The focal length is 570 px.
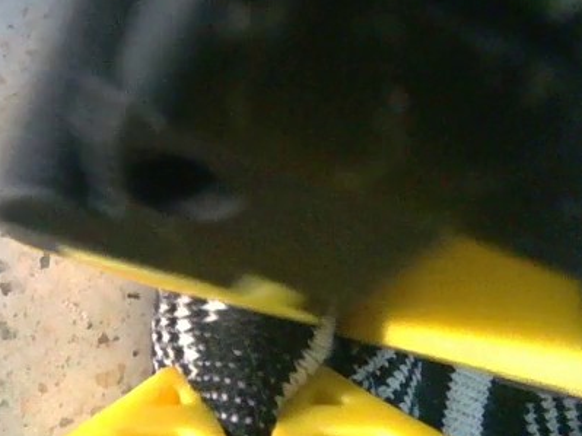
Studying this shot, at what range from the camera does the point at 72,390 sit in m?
0.107

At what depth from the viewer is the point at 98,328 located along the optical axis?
4.36 inches

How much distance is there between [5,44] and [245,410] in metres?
0.090

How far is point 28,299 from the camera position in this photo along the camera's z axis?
0.349 ft

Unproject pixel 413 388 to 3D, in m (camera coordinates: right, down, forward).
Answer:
(0.026, 0.037, 0.127)

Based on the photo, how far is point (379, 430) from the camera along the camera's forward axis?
7.3cm

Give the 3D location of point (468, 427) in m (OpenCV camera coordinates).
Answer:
(0.040, 0.048, 0.136)

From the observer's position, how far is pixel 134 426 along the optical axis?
73 mm

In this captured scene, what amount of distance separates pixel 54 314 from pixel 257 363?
50 millimetres

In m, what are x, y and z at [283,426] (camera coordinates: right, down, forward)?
(-0.001, 0.026, 0.074)

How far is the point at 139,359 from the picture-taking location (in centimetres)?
11.3

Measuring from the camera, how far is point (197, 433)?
0.071m

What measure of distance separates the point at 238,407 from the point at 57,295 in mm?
51

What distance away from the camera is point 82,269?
0.112 meters

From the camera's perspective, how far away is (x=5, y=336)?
0.103 meters
